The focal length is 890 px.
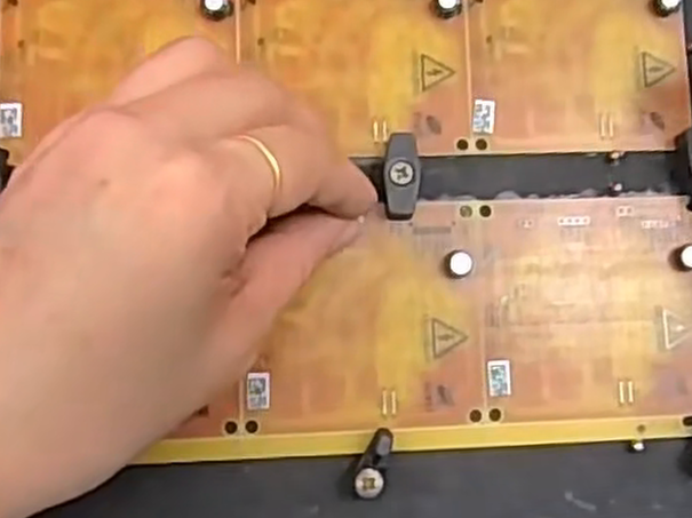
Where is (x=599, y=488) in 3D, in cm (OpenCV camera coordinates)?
(7.6, 6.9, 26.5)

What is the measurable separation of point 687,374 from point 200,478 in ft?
0.486

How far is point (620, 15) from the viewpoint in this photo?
0.276m

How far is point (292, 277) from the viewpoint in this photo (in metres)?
0.237

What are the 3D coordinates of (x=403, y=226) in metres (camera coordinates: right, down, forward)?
(0.017, -0.010, 0.270)

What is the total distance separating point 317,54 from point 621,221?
0.108m

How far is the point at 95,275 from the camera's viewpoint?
185mm

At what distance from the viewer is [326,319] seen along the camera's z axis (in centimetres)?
26.9

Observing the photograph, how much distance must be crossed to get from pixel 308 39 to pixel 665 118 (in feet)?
0.379

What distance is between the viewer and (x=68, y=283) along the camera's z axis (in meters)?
0.186

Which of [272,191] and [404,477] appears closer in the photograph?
[272,191]

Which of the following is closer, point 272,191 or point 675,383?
point 272,191

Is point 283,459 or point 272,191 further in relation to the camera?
point 283,459

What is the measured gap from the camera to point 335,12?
27.6 centimetres

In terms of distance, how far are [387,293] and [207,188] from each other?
0.097m

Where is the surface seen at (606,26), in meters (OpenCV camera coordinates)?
(0.084, -0.074, 0.276)

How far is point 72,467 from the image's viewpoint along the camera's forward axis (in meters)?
0.197

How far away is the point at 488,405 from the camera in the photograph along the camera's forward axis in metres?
0.266

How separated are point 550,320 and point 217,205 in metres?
0.124

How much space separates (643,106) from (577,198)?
1.47 inches

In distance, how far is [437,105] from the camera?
274 mm
